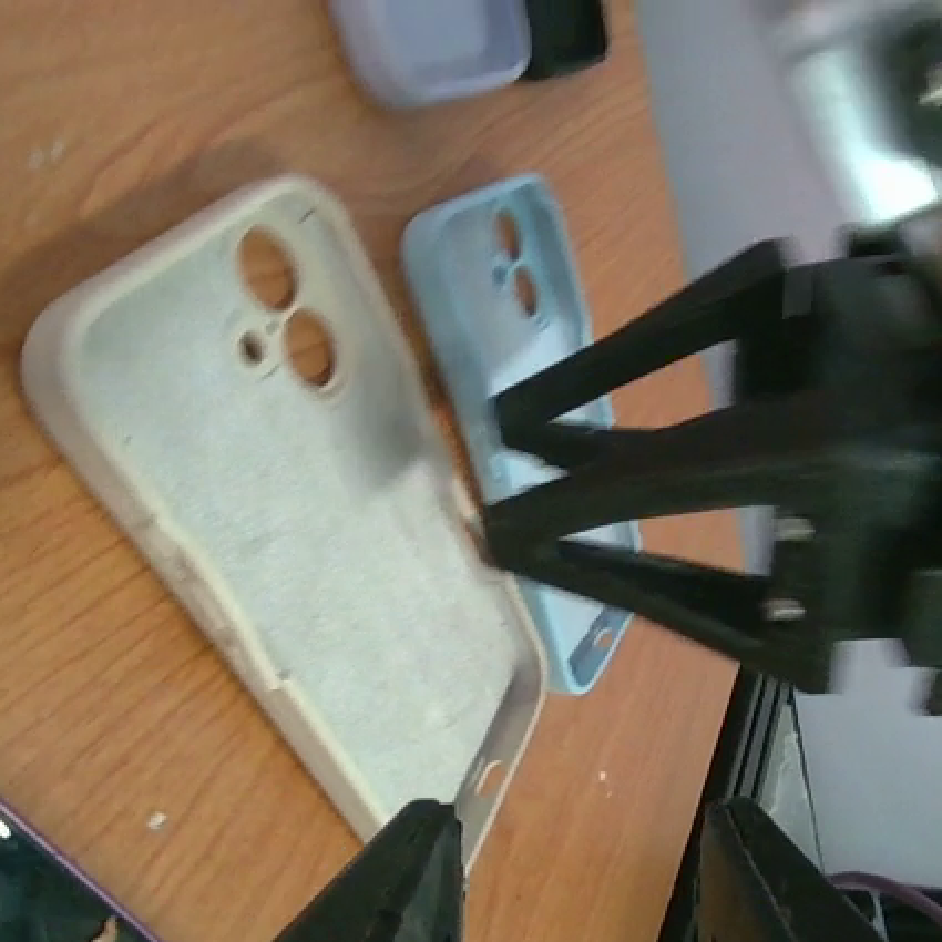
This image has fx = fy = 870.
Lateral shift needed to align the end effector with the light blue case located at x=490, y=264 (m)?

0.026 left

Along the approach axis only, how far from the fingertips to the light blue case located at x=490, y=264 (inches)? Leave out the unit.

7.3

